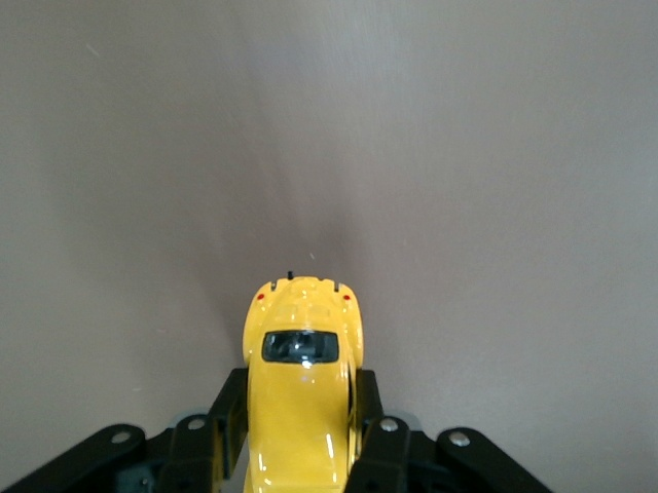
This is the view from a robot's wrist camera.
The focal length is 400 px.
Pixel (290, 145) has a depth from the camera of 18.8cm.
The vector from pixel (236, 386) to pixel (366, 442) has a length of 5.5cm.
Seen from the camera, pixel (421, 319) lies at a depth of 19.4cm.
